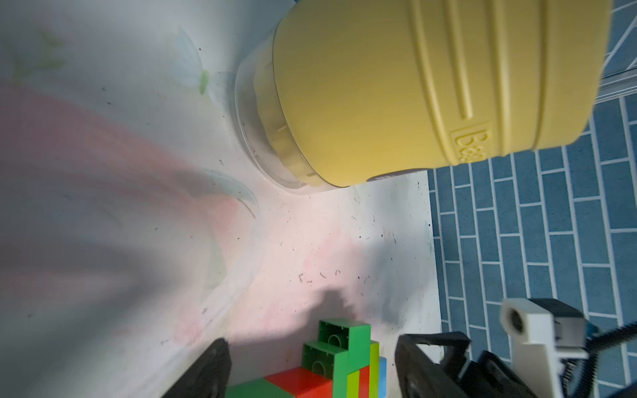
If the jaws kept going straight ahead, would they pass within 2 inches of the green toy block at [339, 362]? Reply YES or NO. NO
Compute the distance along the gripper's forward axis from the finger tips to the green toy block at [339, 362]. About 40 millimetres
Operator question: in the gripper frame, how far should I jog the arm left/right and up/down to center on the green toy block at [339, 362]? 21 millimetres right, 81 millimetres down
